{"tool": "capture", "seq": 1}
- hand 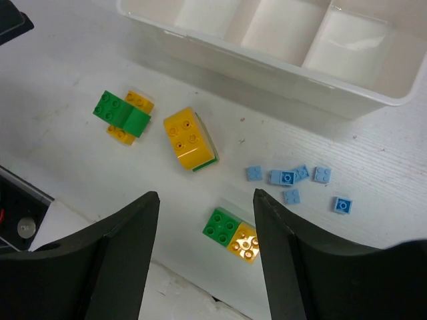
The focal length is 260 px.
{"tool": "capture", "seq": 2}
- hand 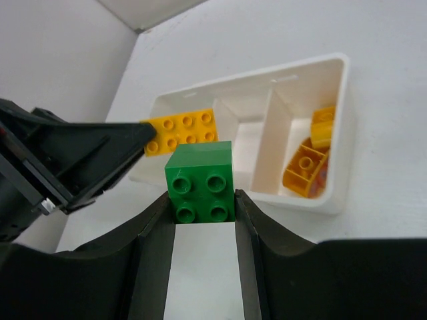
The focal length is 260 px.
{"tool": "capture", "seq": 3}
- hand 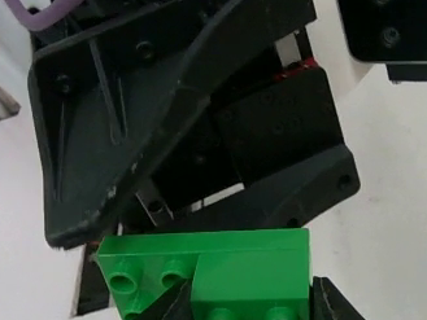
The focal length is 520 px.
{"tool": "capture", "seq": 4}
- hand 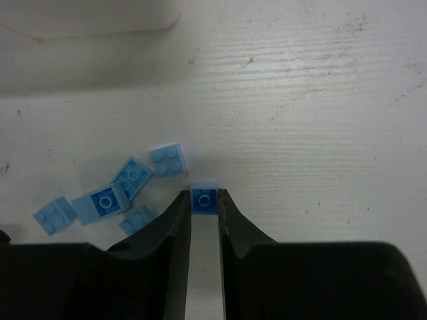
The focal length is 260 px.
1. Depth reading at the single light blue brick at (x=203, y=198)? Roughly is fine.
15cm
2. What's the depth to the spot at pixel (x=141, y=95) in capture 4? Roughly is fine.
15cm
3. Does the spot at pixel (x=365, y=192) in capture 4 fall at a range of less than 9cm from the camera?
no
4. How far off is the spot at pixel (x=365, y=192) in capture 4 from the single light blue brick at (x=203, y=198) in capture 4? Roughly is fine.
10cm
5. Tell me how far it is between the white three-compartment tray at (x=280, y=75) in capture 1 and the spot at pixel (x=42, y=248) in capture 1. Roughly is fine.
23cm
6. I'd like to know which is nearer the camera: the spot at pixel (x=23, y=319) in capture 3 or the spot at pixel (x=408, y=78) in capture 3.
the spot at pixel (x=408, y=78) in capture 3
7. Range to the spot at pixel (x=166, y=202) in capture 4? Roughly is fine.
16cm
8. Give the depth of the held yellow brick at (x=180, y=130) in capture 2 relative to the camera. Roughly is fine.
22cm
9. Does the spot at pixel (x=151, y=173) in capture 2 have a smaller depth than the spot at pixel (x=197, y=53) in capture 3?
no
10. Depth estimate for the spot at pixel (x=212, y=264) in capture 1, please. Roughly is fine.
31cm
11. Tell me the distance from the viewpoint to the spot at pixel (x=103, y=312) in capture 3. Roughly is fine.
46cm
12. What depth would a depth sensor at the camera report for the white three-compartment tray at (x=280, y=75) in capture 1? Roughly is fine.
24cm
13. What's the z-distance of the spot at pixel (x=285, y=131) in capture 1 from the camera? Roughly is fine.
31cm
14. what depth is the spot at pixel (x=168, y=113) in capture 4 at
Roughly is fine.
15cm
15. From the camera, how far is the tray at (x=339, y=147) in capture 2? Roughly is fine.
22cm
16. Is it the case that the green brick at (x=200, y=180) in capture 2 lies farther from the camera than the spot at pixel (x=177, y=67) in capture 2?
no
